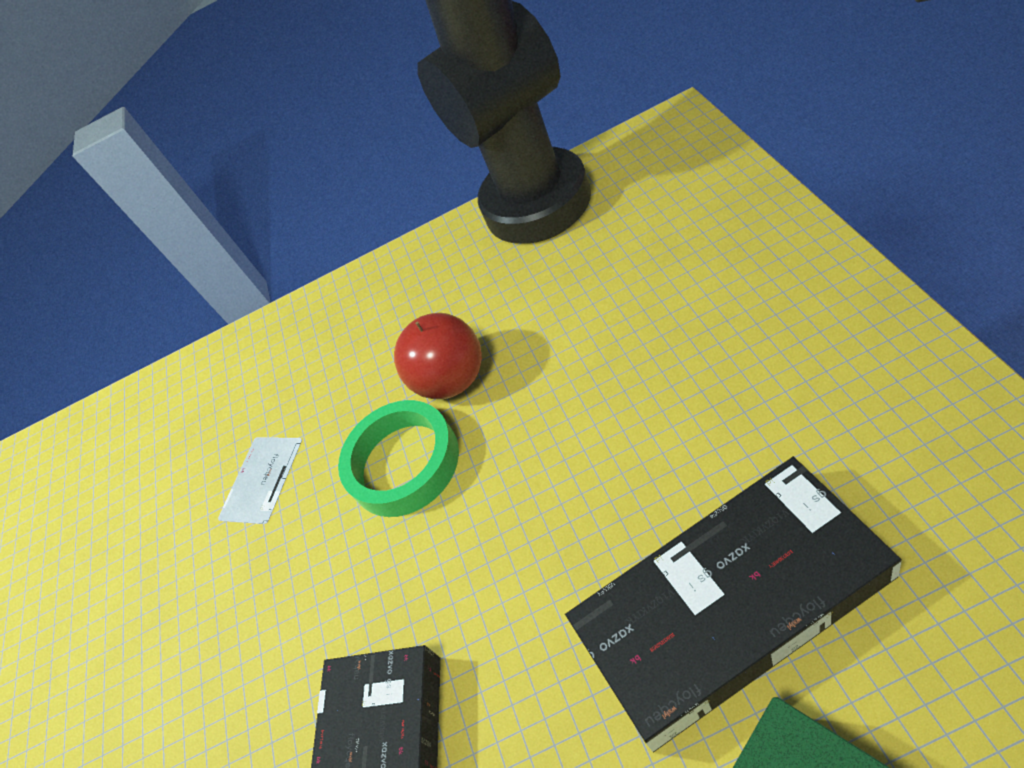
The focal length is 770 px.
Along the camera's viewing axis, the box at (730, 599) is 18.4 in out.
Judging by eye, the spot at (299, 28) is 141.9 in from the camera.
For the card at (260, 480) versus the spot at (807, 448), closer to the camera is the spot at (807, 448).
